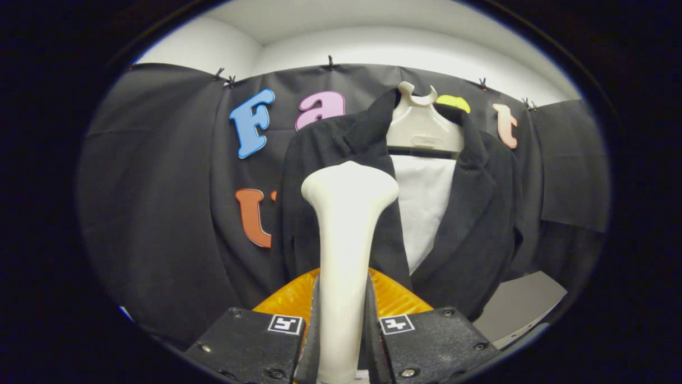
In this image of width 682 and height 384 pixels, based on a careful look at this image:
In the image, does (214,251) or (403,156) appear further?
(214,251)

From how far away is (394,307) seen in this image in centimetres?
7.8

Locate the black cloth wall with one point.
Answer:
(167, 217)

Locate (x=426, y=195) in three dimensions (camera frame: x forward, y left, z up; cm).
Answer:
(21.4, -11.0, -0.5)

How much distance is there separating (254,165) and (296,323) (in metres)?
0.749

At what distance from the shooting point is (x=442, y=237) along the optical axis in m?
0.194

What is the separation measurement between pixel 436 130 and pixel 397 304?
0.257 meters

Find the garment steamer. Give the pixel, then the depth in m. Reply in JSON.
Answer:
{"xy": [346, 240], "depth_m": 0.117}

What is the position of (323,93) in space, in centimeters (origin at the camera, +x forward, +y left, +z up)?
(67.6, 8.1, 49.6)

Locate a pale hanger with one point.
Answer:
[422, 124]

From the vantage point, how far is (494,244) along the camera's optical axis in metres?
0.191

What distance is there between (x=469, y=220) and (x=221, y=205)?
2.811ft

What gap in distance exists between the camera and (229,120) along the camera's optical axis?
698mm

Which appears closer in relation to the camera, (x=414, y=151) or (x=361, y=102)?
(x=414, y=151)

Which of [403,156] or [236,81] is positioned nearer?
[403,156]

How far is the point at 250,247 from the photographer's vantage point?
2.345 feet

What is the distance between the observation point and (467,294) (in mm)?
185

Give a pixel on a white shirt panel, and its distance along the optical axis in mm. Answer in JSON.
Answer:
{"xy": [427, 200], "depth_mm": 214}

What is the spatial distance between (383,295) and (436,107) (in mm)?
314

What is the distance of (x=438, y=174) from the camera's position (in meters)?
0.212

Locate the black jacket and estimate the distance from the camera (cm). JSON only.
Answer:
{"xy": [476, 217], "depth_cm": 19.1}

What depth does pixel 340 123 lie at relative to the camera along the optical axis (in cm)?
24.8
